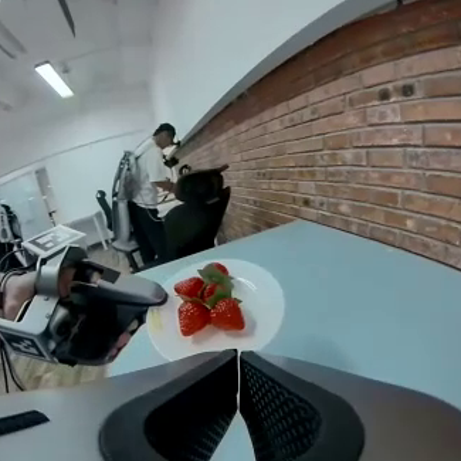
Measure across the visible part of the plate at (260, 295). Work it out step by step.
Real size ≈ 14.8 cm
Edge pixels: (149, 315), (283, 298)
Size in the image = sqrt((283 - 149)^2 + (315 - 298)^2) = 135 px
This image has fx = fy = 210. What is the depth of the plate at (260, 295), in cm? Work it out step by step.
Distance from the camera = focal length * real size / size in the image = 210 * 14.8 / 135 = 23.0 cm
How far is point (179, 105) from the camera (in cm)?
185.1
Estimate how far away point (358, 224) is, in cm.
67.8
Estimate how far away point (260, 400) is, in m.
0.08
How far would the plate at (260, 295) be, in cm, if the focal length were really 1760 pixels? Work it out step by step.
Distance from the camera = focal length * real size / size in the image = 1760 * 14.8 / 135 = 192.9 cm
